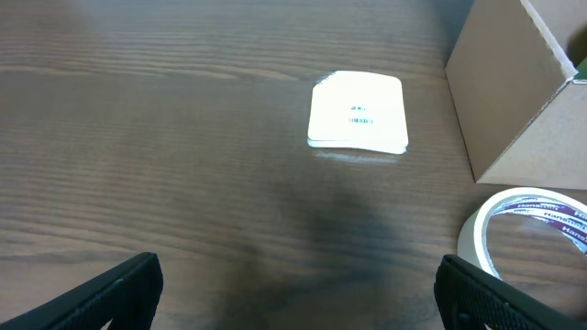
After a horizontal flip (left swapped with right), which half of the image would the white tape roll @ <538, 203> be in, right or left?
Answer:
left
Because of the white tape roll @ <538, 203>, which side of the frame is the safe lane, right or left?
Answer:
left
